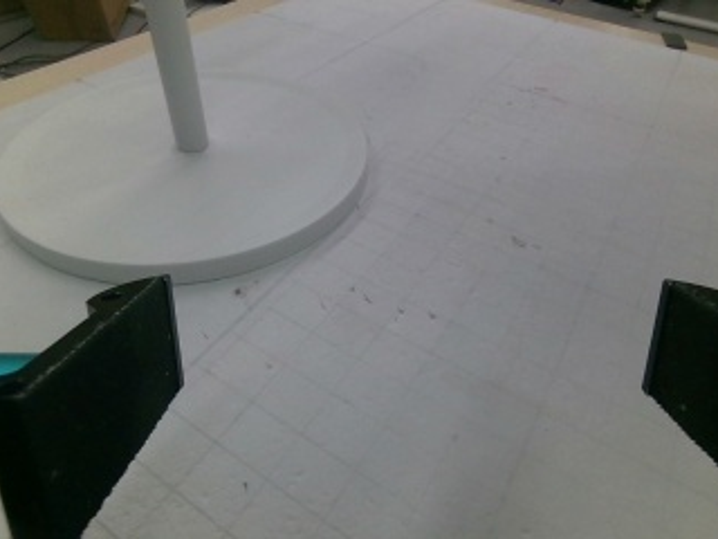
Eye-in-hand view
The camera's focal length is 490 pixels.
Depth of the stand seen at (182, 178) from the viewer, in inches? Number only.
10.7
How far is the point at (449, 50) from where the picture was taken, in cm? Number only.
45.7
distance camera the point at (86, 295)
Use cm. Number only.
22.1
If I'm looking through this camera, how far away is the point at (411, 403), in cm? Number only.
19.1
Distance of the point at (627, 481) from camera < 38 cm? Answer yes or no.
yes
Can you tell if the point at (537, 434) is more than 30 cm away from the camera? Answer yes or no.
no
